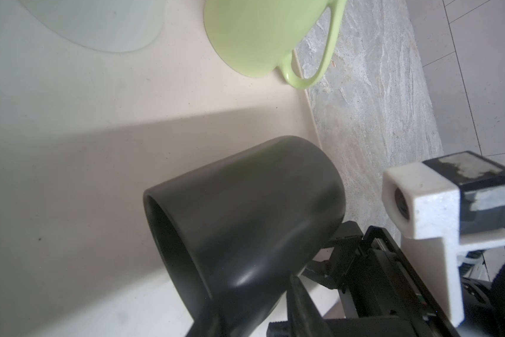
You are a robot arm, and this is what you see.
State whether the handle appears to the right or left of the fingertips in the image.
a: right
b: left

a: right

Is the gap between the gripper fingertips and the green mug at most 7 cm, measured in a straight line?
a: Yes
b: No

b: No

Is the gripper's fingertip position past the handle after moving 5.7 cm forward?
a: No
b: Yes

a: No

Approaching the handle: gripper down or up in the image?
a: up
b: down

a: up

